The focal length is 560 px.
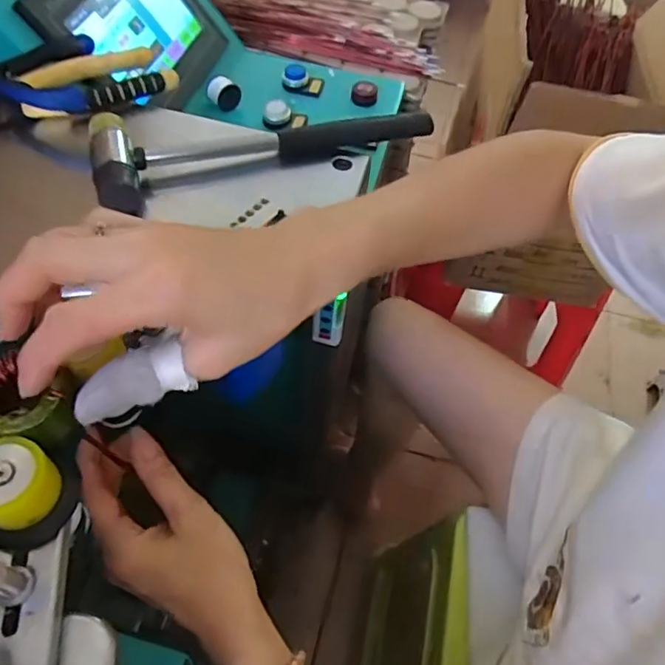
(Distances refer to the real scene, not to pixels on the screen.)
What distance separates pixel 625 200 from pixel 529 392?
1.129 feet

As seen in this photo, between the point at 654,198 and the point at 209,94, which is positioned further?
the point at 209,94

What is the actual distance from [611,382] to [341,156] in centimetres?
106.4

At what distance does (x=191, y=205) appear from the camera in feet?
1.41

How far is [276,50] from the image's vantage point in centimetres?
70.1

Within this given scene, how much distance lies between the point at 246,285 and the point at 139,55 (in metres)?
0.33

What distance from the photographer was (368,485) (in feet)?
3.35

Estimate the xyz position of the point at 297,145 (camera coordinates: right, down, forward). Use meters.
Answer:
(-0.027, -0.145, 0.438)

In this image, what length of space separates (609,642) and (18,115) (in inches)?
21.61

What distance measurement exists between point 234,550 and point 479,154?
289mm

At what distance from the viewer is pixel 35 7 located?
0.46 meters

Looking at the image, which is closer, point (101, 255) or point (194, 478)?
point (101, 255)

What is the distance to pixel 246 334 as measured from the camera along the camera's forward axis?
26.1 cm

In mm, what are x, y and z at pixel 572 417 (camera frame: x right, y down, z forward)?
(252, 89, 592)

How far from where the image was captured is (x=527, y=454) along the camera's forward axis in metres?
0.58

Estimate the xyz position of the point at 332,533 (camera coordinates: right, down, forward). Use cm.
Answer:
(0.1, 34.9, 97.8)

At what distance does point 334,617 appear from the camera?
2.966ft

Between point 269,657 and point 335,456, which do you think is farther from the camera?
point 335,456

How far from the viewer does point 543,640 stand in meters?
0.40

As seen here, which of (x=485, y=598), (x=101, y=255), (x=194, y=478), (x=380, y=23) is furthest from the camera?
(x=194, y=478)

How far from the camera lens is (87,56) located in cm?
45.8

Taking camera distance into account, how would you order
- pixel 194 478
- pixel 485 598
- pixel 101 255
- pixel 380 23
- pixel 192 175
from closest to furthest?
pixel 101 255 < pixel 192 175 < pixel 485 598 < pixel 380 23 < pixel 194 478

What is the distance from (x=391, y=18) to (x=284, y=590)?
86.9 centimetres
